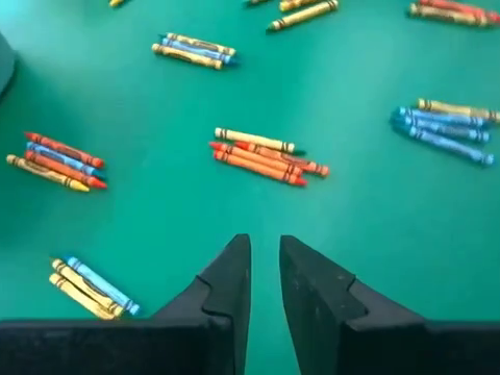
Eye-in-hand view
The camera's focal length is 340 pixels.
(1) What's the sideways direction that gets the gripper clear of the grey-blue crayon near <448, 119>?
Solution: left
(2) Moving left or right — which one takes the gripper toward the yellow crayon near <16, 160>?
Solution: left
(3) To move the blue crayon near <78, 266> onto the spot where the grey-blue crayon near <448, 119> is, which way and how far in camera left/right, up/down and forward/back? (Unit: centimeters) Count right and down and forward as positive.
Solution: +34.6, -13.6, +2.9
(4) Advancing 10 centimetres: do the gripper fingertips stop short of the yellow crayon near <16, 160>? Write 1 for yes and 0 for no.
Solution: 1
(5) To put the blue crayon near <78, 266> at the yellow crayon near <16, 160>, which way in the frame must it move? Answer with up or down.
Solution: up
